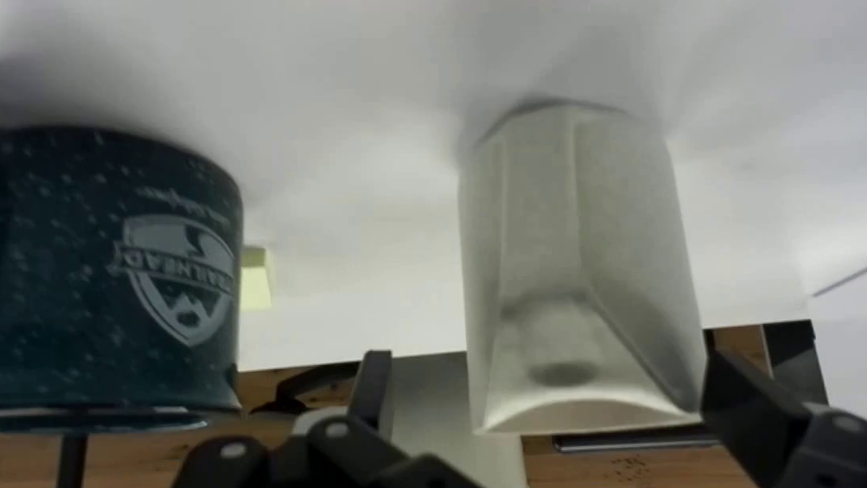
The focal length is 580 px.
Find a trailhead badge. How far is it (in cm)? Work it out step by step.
Location: (173, 257)
Opposite edges: (127, 219), (225, 317)
Size in pixels = √((225 - 127)² + (317 - 219)²) = 139 px
True size ≈ 4.5 cm
Distance = focal length × true size / size in pixels = 580 × 4.5 / 139 = 18.8 cm
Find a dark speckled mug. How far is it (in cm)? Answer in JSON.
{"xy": [85, 275], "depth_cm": 17.3}
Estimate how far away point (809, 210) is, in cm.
28.8
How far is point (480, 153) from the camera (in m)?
0.201
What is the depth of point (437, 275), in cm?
35.7
